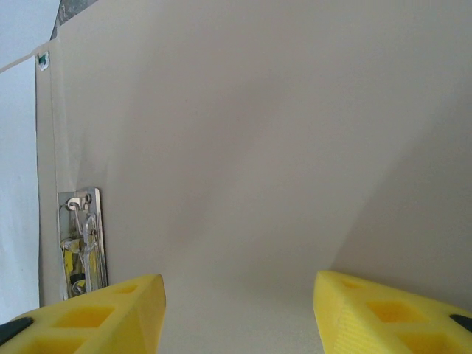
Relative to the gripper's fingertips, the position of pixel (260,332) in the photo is lower.
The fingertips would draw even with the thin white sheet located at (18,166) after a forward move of 152 mm.
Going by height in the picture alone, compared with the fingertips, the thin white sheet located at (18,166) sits higher.
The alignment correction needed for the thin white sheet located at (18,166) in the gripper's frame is 183 mm to the left and 22 mm down.
